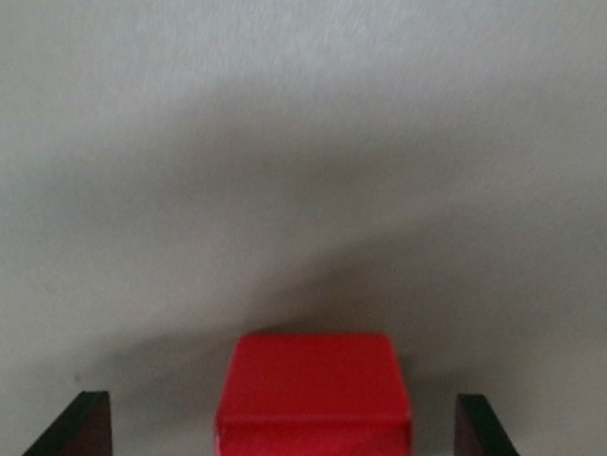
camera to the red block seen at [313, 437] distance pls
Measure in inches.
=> 5.5 in.
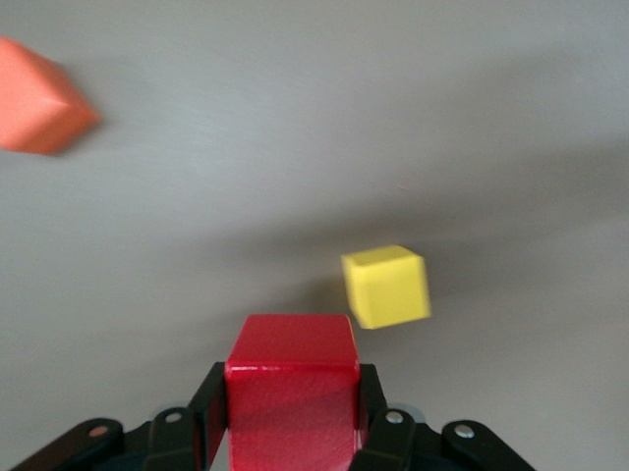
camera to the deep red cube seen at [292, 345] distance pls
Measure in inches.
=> 6.0 in.
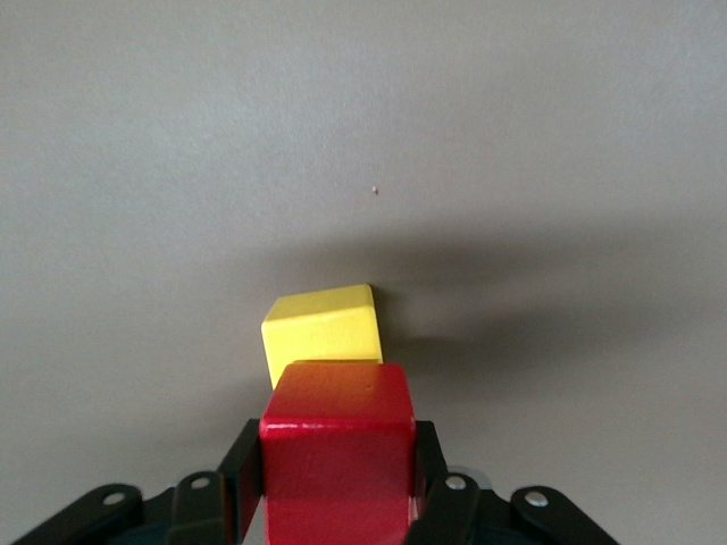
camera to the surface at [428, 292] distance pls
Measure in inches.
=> 9.3 in.
